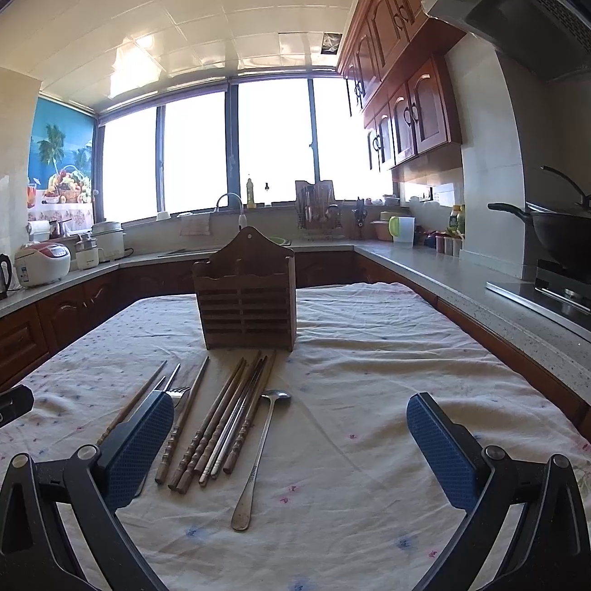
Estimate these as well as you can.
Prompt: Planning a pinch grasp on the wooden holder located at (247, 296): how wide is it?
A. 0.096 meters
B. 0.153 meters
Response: B. 0.153 meters

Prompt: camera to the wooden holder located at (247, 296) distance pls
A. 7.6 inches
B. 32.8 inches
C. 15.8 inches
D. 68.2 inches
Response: C. 15.8 inches

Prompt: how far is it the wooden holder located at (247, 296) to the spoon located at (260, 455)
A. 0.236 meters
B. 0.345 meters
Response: A. 0.236 meters

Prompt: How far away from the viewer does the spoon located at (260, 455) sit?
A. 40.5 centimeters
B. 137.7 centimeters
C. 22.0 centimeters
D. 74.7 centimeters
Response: C. 22.0 centimeters

